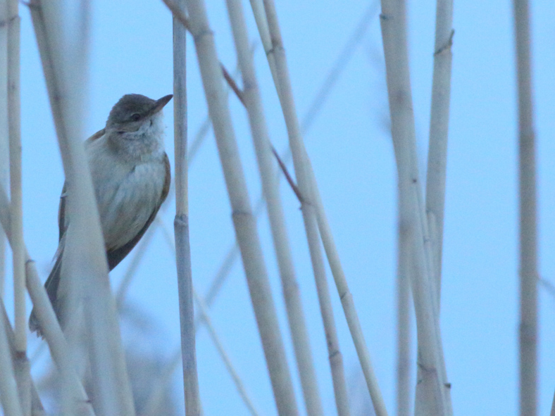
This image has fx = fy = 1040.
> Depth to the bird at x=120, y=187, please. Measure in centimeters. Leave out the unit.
69.0
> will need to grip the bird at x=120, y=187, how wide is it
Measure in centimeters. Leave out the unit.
6.4
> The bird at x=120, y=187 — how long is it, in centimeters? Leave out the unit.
18.0
